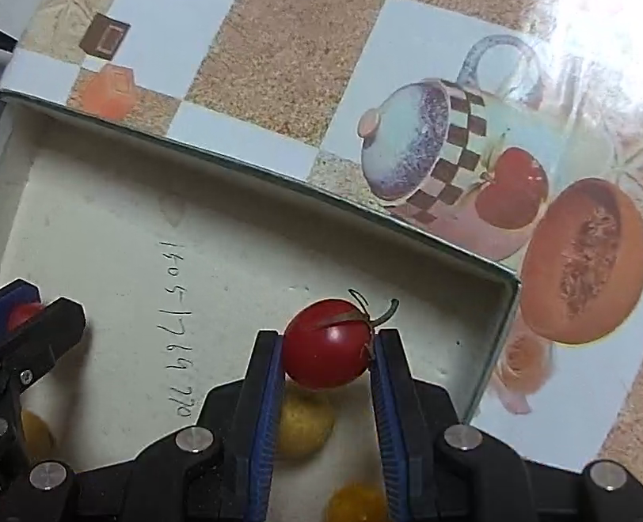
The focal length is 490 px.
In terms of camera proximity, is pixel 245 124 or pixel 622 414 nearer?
pixel 622 414

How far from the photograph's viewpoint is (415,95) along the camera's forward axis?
0.153m

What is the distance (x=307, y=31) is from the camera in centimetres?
16.5

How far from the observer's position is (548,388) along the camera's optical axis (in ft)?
0.445

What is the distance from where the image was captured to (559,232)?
13.8 cm

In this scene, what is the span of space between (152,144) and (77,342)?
78mm

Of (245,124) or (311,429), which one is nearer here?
(311,429)

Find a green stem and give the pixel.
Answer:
[386, 315]

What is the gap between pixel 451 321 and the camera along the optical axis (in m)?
0.143

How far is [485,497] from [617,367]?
94 millimetres

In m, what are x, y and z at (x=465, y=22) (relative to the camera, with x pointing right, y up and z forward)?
(0.050, 0.082, 0.149)

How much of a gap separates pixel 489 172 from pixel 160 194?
0.115 m

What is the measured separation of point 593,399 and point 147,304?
0.155 metres

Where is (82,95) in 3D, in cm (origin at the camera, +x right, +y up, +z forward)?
(-10.7, 7.2, 19.0)

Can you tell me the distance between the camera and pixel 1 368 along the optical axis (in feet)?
0.386

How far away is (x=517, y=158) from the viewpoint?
14.3 centimetres

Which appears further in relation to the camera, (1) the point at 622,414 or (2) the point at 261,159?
(2) the point at 261,159

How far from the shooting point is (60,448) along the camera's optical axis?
0.587ft
